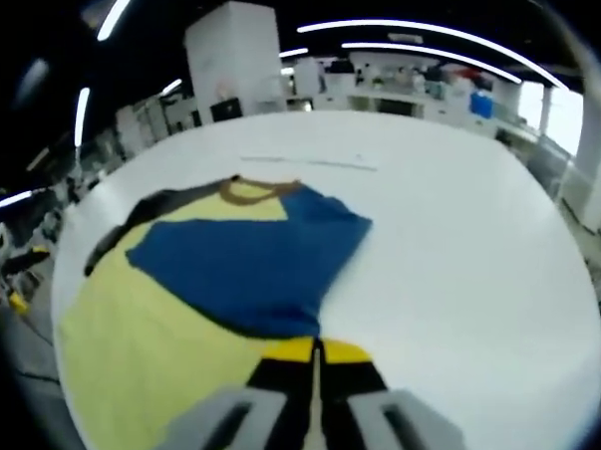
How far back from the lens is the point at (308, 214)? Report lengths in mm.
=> Its depth is about 235 mm.
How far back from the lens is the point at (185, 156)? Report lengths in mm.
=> Its depth is about 613 mm.
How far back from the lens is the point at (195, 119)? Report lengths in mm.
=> Its depth is about 2765 mm.
